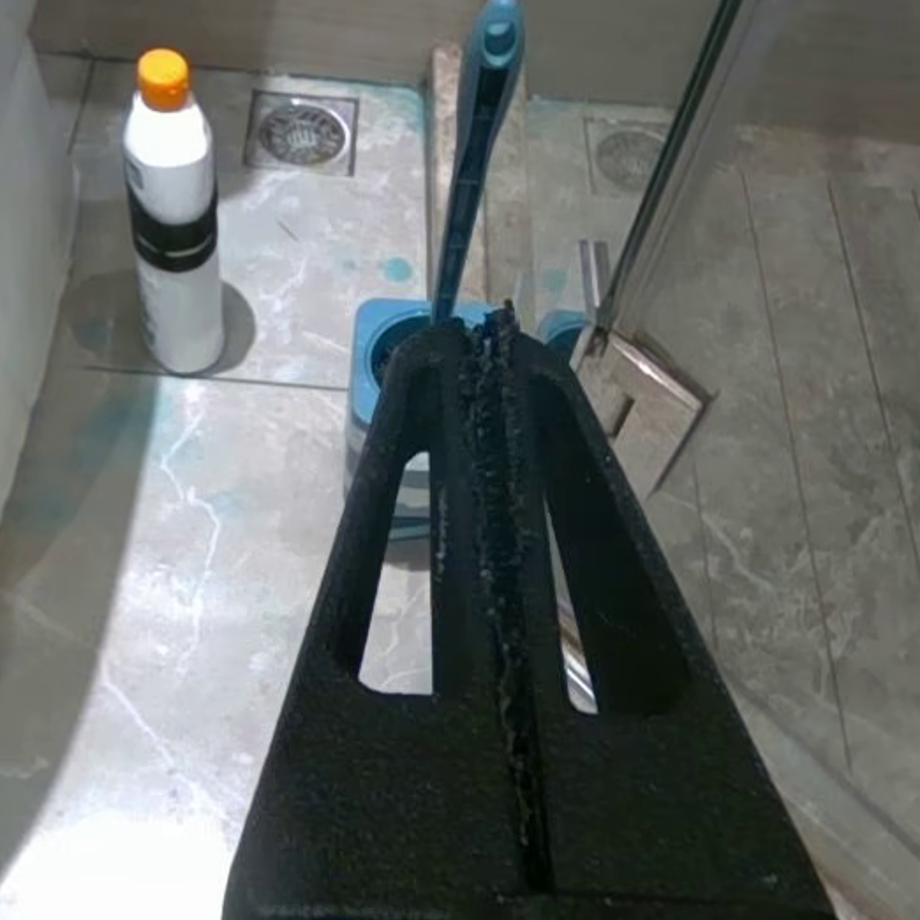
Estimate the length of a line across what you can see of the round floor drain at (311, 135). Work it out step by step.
Actual size ≈ 8.5 cm
Edges: (258, 135), (348, 135)
Size in pixels = 348 - 258 = 90 px
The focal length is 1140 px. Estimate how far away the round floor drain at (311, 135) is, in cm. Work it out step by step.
Depth = focal length * actual size / size in pixels = 1140 * 8.5 / 90 = 107.7 cm
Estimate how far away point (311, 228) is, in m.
1.006
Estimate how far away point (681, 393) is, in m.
0.519
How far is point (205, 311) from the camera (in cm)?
84.6
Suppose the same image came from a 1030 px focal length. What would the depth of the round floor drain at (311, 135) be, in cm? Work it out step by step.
Depth = focal length * actual size / size in pixels = 1030 * 8.5 / 90 = 97.3 cm
